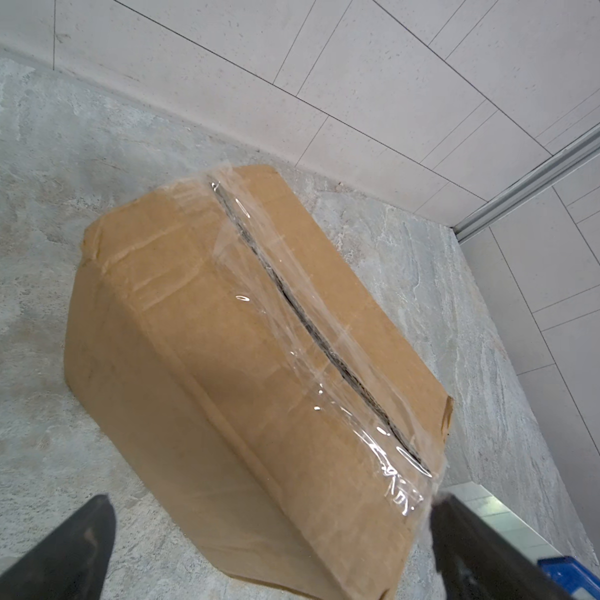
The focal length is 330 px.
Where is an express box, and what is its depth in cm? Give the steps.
Position in the image: (203, 364)
Opposite edges: (116, 207), (401, 575)
Span in the image = √((401 − 116)² + (575 − 207)²) = 465 px
Real span ≈ 17.9 cm
Depth = focal length × real span / span in the image = 330 × 17.9 / 465 = 12.7 cm
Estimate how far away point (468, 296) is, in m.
0.646
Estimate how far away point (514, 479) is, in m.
0.487
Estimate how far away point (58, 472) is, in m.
0.220
